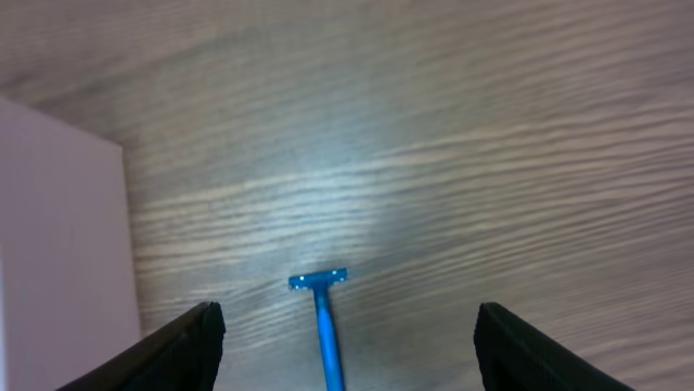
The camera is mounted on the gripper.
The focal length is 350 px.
**Report the distance the blue razor lies ahead of the fingertips along the gripper's heading. (in inches)**
Still 4.9 inches.

**aligned with the blue razor within 2 inches? Answer yes or no.**
No

